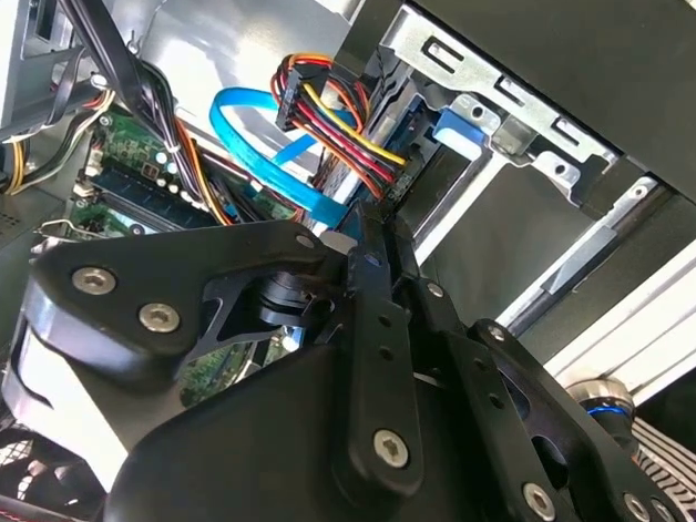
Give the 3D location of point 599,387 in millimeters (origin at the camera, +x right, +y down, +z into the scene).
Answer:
(237, 119, 412)

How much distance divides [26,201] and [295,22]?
0.773 ft

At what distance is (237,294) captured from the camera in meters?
0.10

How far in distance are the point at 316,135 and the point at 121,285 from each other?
9.8cm

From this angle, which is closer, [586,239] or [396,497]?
[396,497]

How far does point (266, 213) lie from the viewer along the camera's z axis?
27.4 centimetres

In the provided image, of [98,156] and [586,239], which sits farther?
[98,156]

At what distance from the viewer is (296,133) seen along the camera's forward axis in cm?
30.4

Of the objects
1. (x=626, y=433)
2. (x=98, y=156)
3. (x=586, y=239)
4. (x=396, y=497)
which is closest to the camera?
(x=396, y=497)

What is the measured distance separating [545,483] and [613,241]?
10.5cm

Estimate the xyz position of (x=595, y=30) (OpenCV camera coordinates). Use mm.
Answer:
(65, -61, 114)

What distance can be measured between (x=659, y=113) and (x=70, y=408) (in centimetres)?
15.8

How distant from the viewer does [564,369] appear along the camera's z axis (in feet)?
1.36

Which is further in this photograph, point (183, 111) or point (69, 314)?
point (183, 111)

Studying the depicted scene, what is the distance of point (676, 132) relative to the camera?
4.96 inches

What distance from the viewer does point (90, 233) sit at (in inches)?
12.79

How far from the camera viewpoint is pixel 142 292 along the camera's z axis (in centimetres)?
7.6

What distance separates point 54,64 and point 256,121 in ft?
0.39

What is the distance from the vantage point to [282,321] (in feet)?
0.37

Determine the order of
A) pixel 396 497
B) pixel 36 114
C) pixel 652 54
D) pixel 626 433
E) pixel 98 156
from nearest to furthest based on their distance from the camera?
pixel 396 497 → pixel 652 54 → pixel 36 114 → pixel 98 156 → pixel 626 433

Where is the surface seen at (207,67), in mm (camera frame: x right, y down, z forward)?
(-93, -129, 289)

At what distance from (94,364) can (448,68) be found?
115 millimetres

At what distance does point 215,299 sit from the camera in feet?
0.32
